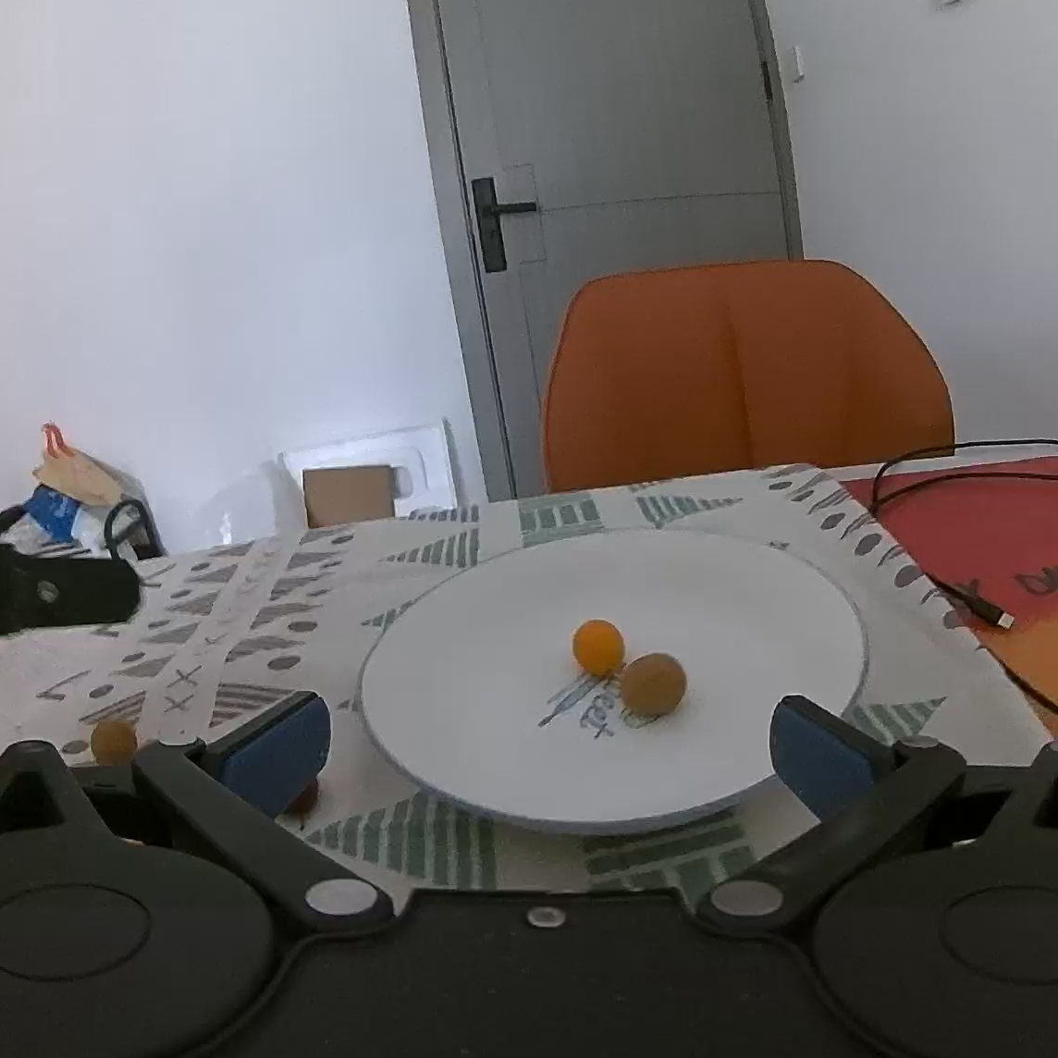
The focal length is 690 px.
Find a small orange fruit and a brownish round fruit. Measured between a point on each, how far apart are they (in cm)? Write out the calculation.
Small orange fruit: pixel (598, 645), depth ~ 30.1 cm
Brownish round fruit: pixel (654, 683), depth ~ 26.8 cm
Offset in the image plane ~ 2.3 cm
Depth offset = 30.1 - 26.8 = 3.3 cm
Distance = sqrt(offset in the image plane**2 + depth offset**2) = sqrt(2.3**2 + 3.3**2) = 4.0 cm
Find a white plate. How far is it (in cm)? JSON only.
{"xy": [758, 598], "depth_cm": 30.6}
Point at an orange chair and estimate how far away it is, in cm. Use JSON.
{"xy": [749, 376], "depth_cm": 76.4}
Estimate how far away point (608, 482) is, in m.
0.714
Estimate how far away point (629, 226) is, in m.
1.539
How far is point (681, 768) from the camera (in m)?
0.242
